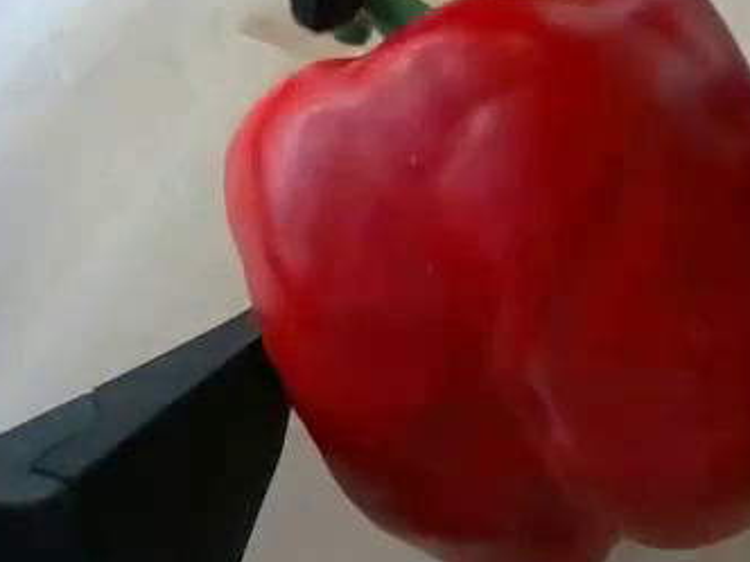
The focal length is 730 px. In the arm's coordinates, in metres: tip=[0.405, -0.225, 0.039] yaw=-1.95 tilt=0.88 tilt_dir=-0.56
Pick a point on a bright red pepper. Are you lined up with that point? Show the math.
Bright red pepper: pixel (538, 251)
Going straight down, the gripper lands at: (552, 331)
Error right in the picture ~ -0.013 m
Error up in the picture ~ -0.006 m (measured in the arm's xy plane; from this camera angle, the point appears above the landing spot)
Picture right, in the arm's axes = (cos(yaw), sin(yaw)) = (cos(-1.95), sin(-1.95)) = (-0.370, -0.929)
Picture up, in the arm's axes = (-sin(yaw), cos(yaw)) = (0.929, -0.370)
Move = error right * picture right + error up * picture up = -0.013 * (-0.370, -0.929) + (-0.006) * (0.929, -0.370) = (-0.001, 0.014) m
Goal = tip + move = (0.405, -0.225) + (-0.001, 0.014) = (0.404, -0.211) m
Distance to move = sqrt((-0.001)**2 + 0.014**2) = 0.014 m
Lined up (within 0.02 m)? 0.014 < 0.02, so yes
